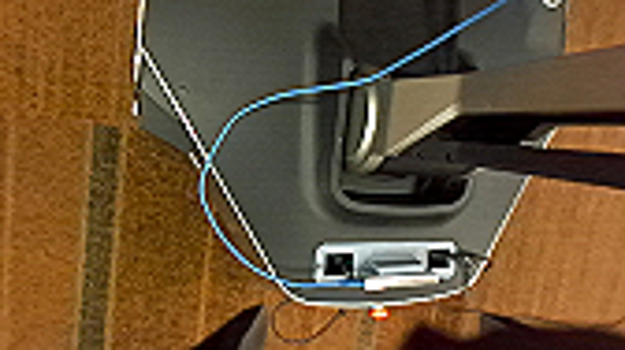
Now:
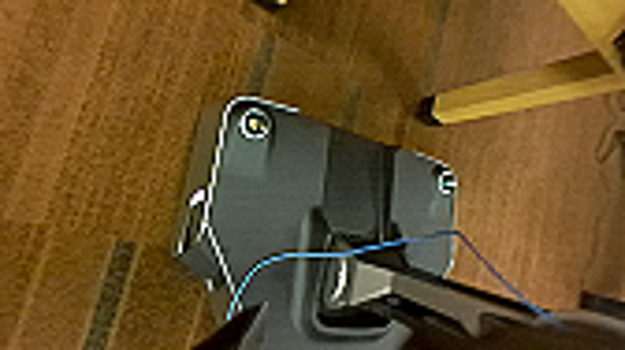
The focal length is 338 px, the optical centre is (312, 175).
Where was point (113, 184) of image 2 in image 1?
[72, 52]
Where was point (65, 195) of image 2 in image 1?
[13, 70]
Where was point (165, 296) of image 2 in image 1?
[169, 192]
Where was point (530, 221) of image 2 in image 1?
out of view
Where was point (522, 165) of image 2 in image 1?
out of view
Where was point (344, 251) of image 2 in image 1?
[373, 74]
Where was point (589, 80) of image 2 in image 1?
out of view
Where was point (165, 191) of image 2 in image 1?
hidden
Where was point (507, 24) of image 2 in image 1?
out of view
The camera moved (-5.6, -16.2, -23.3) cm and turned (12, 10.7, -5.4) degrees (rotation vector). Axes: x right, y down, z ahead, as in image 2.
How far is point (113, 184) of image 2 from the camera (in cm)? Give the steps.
Match in image 1: (72, 52)
Lens distortion: small
Without the rotation = (72, 52) rotated by (-12, -10.7, 5.4) degrees = (-6, 88)
Shift in x = -6 - 113 = -119 px
Pixels from centre = -6 - 312 = -318 px
Depth = (focal length · move right - pixels from centre · move ahead) / shift = (338 · (-5.6) - (-318) · (-23.3)) / (-119) = (-1892.8 - 7409.4) / (-119) = -9302.2 / (-119) = 78.2 cm
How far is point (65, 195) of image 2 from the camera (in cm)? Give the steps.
Match in image 1: (13, 70)
Lens distortion: small
Without the rotation = (13, 70) rotated by (-12, -10.7, 5.4) degrees = (-89, 96)
Shift in x = -89 - 65 = -154 px
Pixels from centre = -89 - 312 = -401 px
Depth = (focal length · move right - pixels from centre · move ahead) / shift = (338 · (-5.6) - (-401) · (-23.3)) / (-154) = (-1892.8 - 9343.3) / (-154) = -11236.1 / (-154) = 73.0 cm
